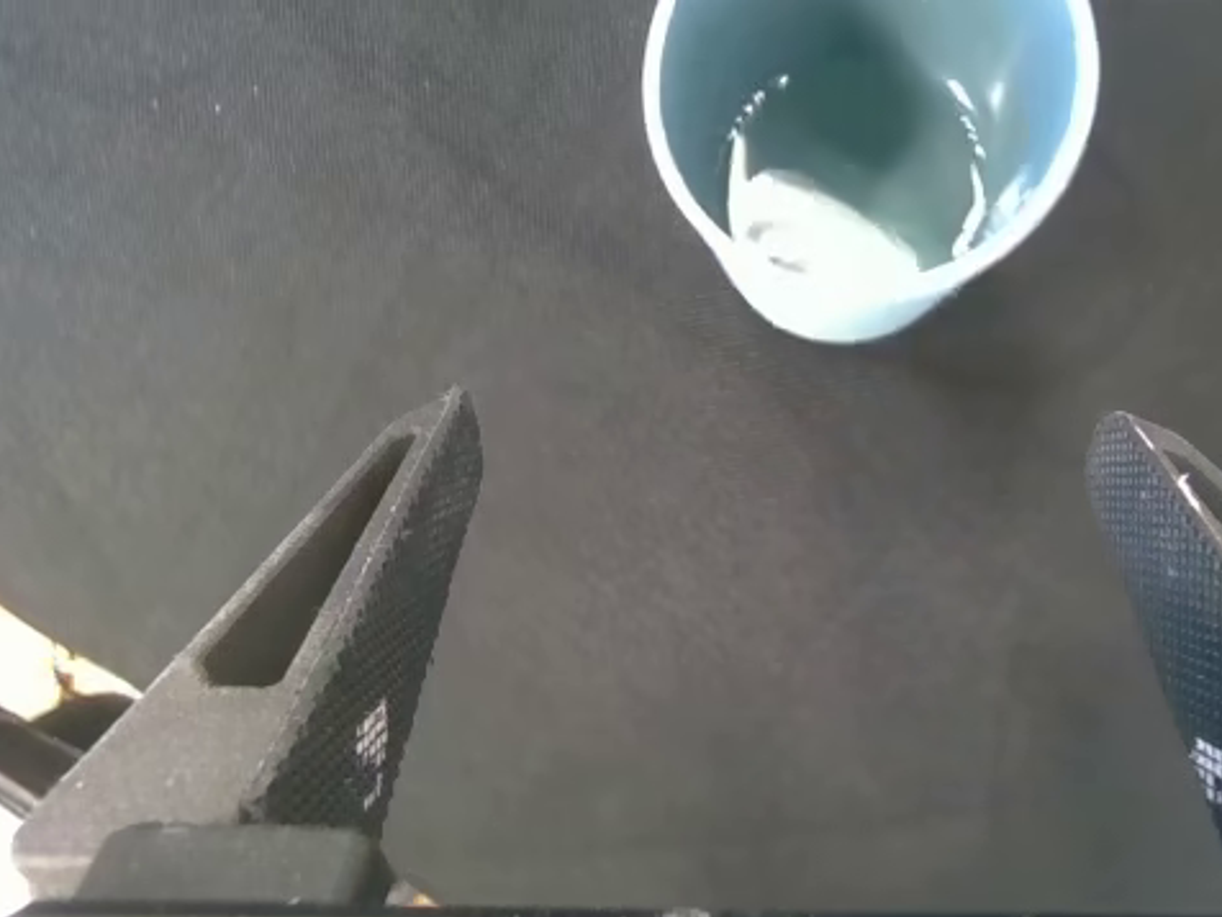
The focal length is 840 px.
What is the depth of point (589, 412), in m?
0.24
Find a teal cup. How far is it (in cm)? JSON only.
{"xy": [871, 124], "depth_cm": 22.7}
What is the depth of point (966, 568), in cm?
23.4
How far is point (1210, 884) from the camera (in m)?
0.23
